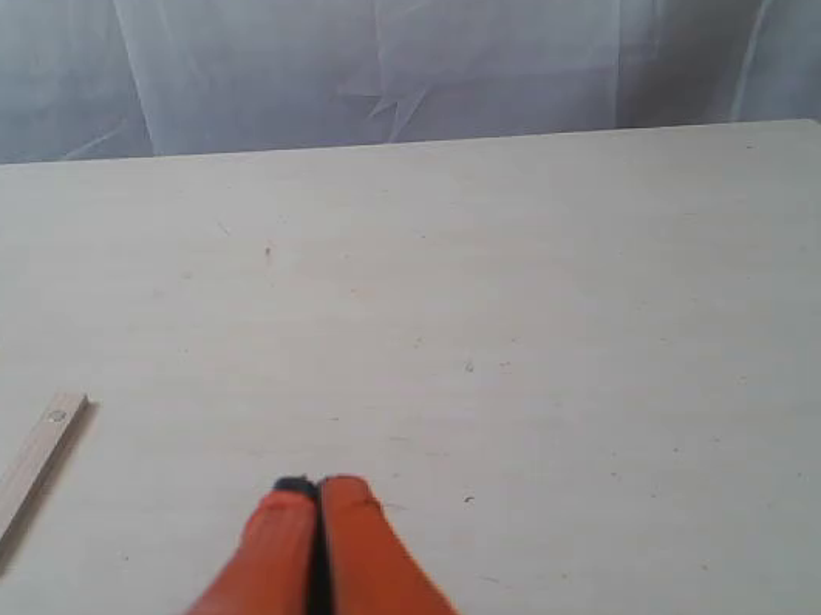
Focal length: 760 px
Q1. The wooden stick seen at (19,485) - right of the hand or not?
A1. no

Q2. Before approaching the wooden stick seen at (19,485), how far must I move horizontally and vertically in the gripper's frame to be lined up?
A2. left 14.2 cm, down 12.6 cm

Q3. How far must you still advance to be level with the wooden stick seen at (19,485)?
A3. roughly 21.6 cm

